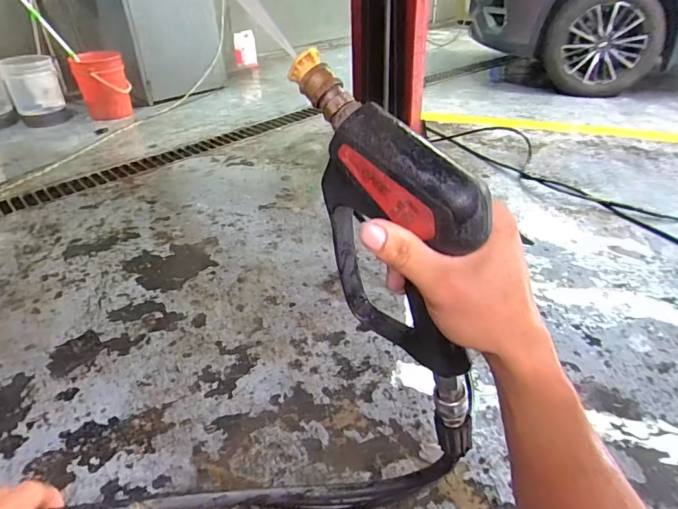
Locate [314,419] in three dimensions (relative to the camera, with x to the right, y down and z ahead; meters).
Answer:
(-0.057, 0.382, 1.049)

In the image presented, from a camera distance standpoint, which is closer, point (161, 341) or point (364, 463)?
point (364, 463)

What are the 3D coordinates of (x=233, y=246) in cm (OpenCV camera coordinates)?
(-38.0, -2.9, 162.9)

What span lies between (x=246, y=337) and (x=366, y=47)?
3.895ft

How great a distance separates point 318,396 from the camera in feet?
3.596

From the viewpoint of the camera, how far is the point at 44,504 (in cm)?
35.8

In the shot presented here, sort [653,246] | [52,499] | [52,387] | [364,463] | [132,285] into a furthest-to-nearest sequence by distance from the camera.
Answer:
1. [653,246]
2. [132,285]
3. [52,387]
4. [364,463]
5. [52,499]

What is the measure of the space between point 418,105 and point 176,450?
1.466 metres

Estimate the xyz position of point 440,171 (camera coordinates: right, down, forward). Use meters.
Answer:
(0.056, -0.046, 0.253)

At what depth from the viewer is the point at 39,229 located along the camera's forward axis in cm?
175.5

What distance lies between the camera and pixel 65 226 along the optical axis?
1767 mm

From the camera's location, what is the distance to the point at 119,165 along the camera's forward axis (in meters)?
2.245

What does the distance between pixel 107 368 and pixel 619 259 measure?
1.533 m

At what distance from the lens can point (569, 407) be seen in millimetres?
298

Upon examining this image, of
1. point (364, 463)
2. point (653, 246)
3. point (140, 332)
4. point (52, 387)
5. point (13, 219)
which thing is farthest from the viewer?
point (13, 219)

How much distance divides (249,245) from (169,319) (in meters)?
0.421

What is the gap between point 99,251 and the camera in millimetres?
1621

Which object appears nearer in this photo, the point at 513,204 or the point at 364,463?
the point at 364,463

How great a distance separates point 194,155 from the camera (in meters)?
2.319

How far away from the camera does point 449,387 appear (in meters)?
0.368

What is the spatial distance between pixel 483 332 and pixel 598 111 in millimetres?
2669

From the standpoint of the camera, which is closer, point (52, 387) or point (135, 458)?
point (135, 458)

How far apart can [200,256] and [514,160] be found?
1462 millimetres
